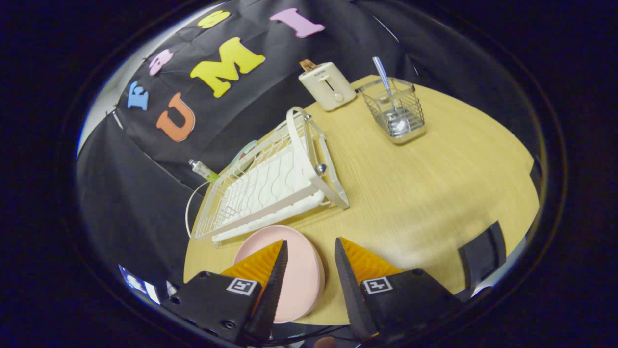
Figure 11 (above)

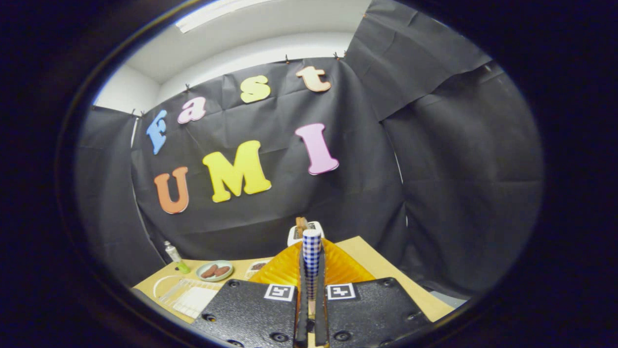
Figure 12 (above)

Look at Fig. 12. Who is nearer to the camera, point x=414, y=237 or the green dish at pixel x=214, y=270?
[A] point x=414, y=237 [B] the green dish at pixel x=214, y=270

B

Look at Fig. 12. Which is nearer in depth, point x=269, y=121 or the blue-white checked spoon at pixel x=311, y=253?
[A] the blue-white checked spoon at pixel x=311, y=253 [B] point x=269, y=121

A

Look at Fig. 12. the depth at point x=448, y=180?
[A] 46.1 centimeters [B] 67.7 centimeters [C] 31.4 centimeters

A

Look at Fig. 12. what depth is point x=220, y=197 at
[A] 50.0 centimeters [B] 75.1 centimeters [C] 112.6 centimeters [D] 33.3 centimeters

B

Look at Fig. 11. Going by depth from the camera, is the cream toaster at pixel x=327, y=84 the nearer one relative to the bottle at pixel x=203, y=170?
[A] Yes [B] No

A

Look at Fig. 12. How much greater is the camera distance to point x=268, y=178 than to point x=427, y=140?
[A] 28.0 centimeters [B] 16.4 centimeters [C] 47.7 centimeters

A

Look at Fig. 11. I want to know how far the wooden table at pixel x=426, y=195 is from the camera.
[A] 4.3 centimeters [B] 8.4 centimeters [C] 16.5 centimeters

C

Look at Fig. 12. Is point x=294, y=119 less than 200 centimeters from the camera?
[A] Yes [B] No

A

